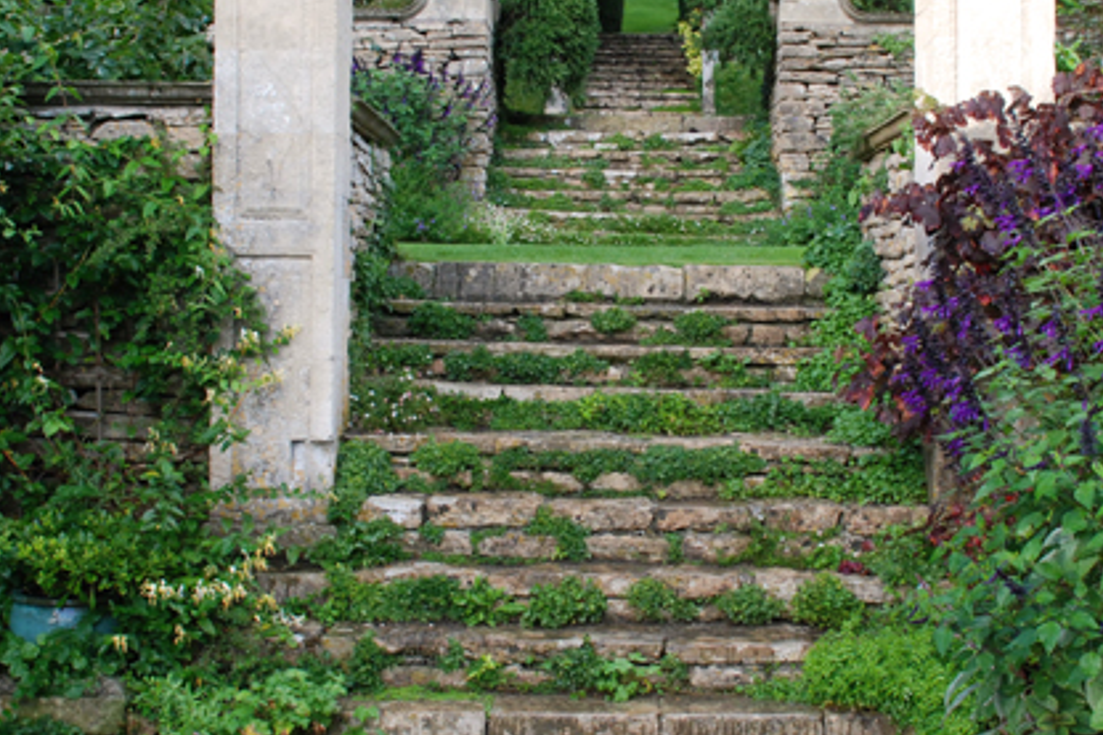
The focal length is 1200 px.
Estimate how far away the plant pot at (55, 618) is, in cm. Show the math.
Edge pixels: (9, 617), (115, 629)
Physical span: about 35.5 cm
Span in pixels = sqrt((115 - 9)^2 + (629 - 617)^2) = 107 px
Distance = focal length * physical span / span in pixels = 1200 * 35.5 / 107 = 398.1 cm
